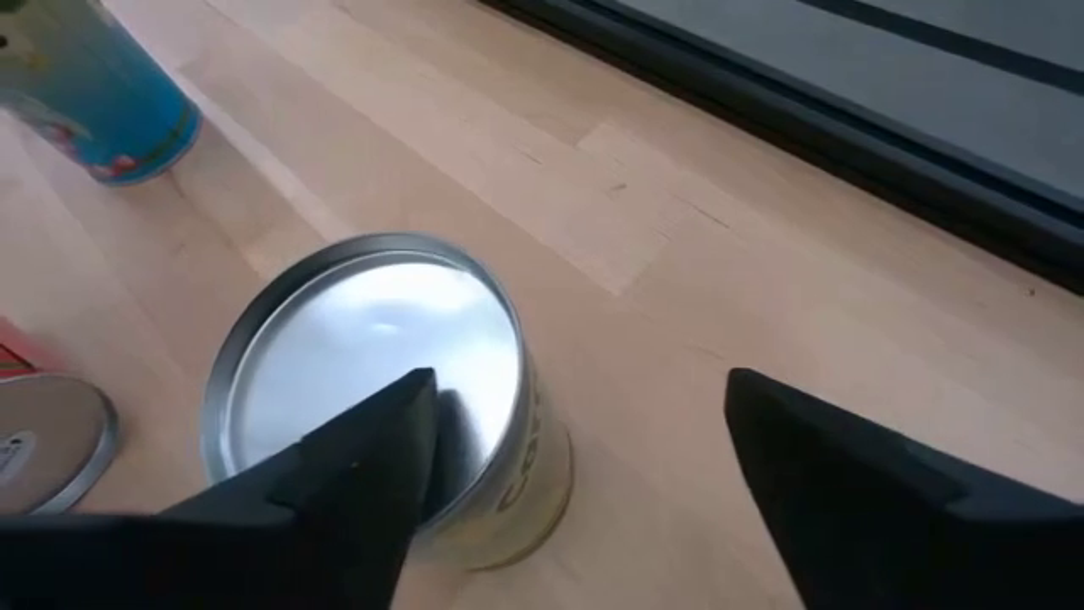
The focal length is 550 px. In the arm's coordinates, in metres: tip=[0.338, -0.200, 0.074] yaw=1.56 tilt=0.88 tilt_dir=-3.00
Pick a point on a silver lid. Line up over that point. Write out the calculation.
Silver lid: at (58, 415)
Spot straight below the gripper: (619, 481)
Gap right in the picture ≈ -0.197 m
Gap up in the picture ≈ 0.021 m
Picture right, in the arm's axes = (cos(yaw), sin(yaw)) = (cos(1.56), sin(1.56)) = (0.011, 1.000)
Picture up, in the arm's axes = (-sin(yaw), cos(yaw)) = (-1.000, 0.011)
Move = gap right * picture right + gap up * picture up = -0.197 * (0.011, 1.000) + 0.021 * (-1.000, 0.011) = (-0.023, -0.197) m
Target = tip + move = (0.338, -0.200) + (-0.023, -0.197) = (0.315, -0.397) m
Distance to move = sqrt((-0.023)^2 + (-0.197)^2) = 0.198 m
Lined up before the move (within 0.02 m)? 0.198 >= 0.02, so no
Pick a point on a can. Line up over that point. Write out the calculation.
Can: at (88, 90)
Spot straight below the gripper: (619, 481)
Gap right in the picture ≈ -0.230 m
Gap up in the picture ≈ 0.169 m
Picture right, in the arm's axes = (cos(yaw), sin(yaw)) = (cos(1.56), sin(1.56)) = (0.011, 1.000)
Picture up, in the arm's axes = (-sin(yaw), cos(yaw)) = (-1.000, 0.011)
Move = gap right * picture right + gap up * picture up = -0.230 * (0.011, 1.000) + 0.169 * (-1.000, 0.011) = (-0.172, -0.228) m
Target = tip + move = (0.338, -0.200) + (-0.172, -0.228) = (0.166, -0.428) m
Distance to move = sqrt((-0.172)^2 + (-0.228)^2) = 0.286 m
Lined up before the move (within 0.02 m)? 0.286 >= 0.02, so no
